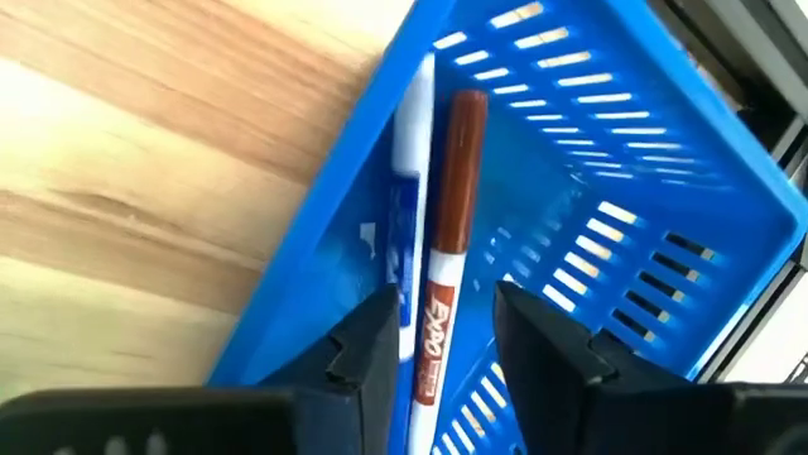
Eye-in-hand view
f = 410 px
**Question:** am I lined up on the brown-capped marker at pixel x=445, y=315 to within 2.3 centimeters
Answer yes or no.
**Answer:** yes

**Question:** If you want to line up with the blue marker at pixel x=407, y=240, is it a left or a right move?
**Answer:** The blue marker at pixel x=407, y=240? left.

